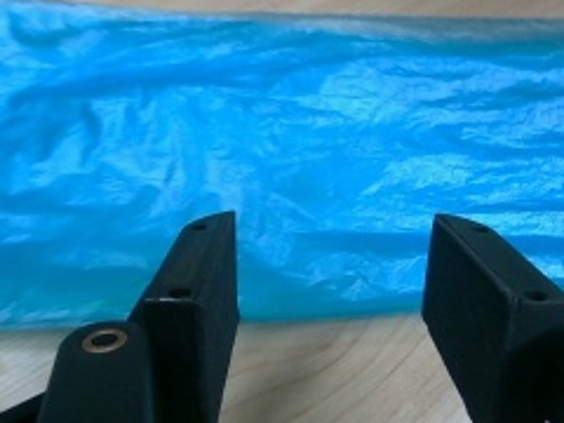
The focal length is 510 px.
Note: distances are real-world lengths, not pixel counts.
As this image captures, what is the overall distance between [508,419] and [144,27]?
175 mm

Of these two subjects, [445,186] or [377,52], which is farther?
[377,52]

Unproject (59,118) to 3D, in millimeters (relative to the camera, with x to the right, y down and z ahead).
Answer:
(-73, -30, 170)

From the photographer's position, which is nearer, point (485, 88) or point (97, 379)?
point (97, 379)

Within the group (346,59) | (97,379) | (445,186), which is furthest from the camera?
(346,59)

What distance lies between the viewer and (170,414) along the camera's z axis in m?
0.076

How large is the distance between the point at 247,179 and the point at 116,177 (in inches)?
1.63

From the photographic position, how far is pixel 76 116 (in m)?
0.171

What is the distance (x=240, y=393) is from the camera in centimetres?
13.5

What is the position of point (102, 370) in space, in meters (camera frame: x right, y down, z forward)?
(-0.023, 0.020, 0.064)

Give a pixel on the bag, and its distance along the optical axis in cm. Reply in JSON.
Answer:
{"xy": [294, 144], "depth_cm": 17.3}

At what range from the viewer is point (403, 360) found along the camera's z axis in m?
0.142

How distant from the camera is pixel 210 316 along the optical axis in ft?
0.257

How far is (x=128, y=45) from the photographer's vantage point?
186 mm

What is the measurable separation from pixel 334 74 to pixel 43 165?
10.4 centimetres

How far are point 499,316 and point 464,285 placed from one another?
0.012 meters

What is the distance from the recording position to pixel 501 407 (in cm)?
7.5

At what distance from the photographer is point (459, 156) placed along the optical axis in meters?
0.176
